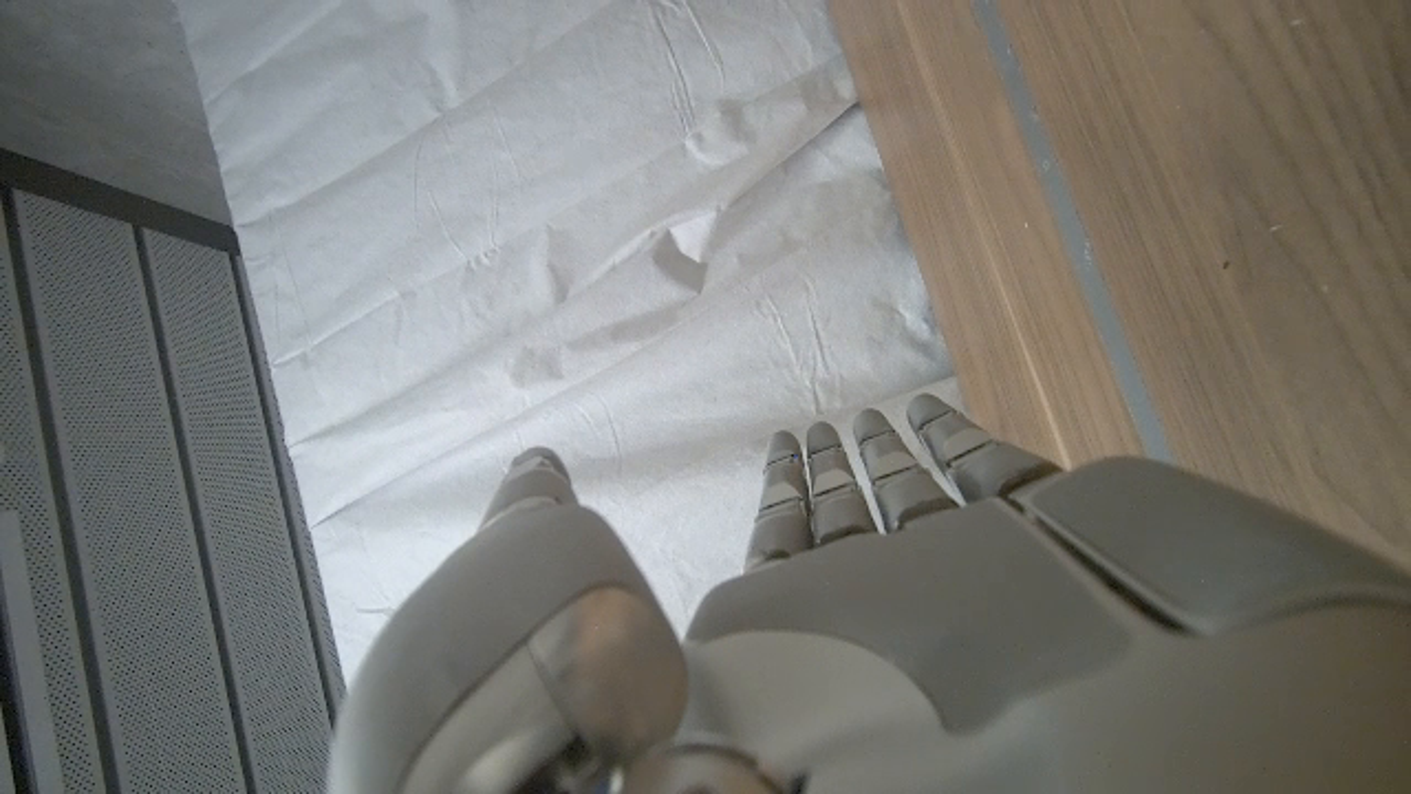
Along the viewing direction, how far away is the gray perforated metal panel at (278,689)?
118.8 centimeters
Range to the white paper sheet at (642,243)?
58.4 centimeters
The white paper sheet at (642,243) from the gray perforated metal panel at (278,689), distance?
138.7 centimeters
